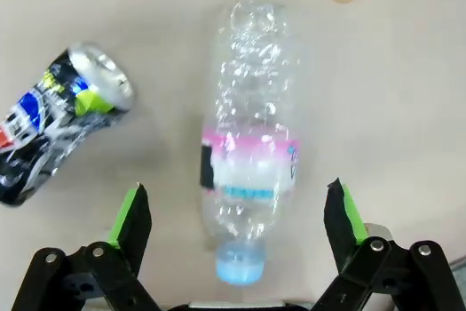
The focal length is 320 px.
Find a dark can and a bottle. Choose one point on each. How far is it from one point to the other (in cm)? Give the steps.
Dark can: at (83, 94), depth ≈ 16.0 cm
Bottle: at (248, 148), depth ≈ 16.7 cm
Difference across the image ≈ 9.1 cm
Depth difference = 16.7 - 16.0 = 0.7 cm
Distance = sqrt(difference across the image^2 + depth difference^2) = sqrt(9.1^2 + 0.7^2) = 9.1 cm
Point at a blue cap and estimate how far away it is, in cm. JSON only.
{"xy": [241, 259], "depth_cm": 18.5}
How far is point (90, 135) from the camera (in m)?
0.211
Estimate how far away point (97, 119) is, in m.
0.181
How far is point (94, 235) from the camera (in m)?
0.216
